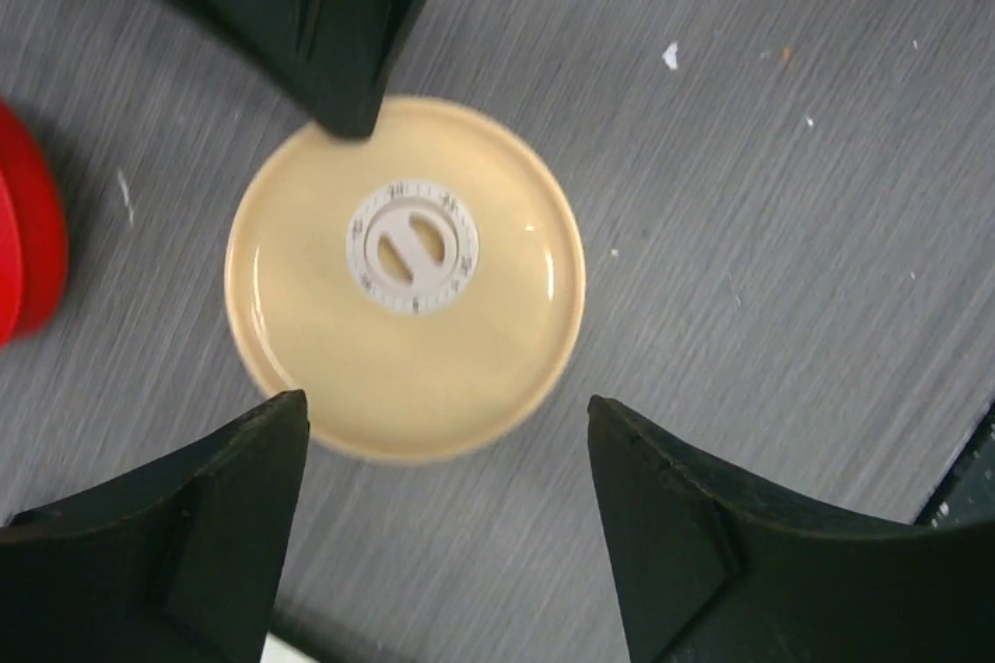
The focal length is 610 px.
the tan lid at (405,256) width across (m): 0.113
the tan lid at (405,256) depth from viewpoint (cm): 19.5
